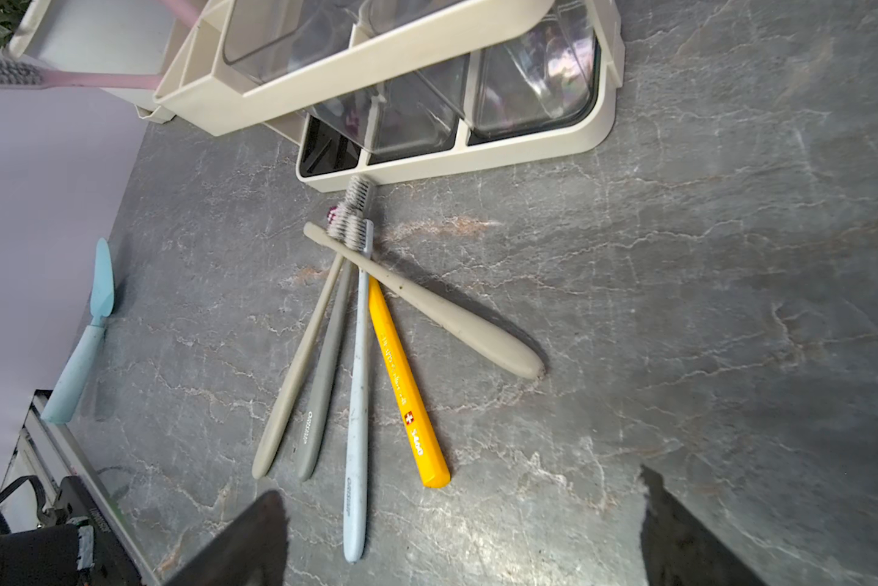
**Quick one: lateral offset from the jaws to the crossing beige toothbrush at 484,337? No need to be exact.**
1 cm right

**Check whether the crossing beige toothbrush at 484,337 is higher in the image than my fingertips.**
Yes

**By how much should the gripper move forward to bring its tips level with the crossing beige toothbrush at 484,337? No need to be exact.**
Approximately 11 cm

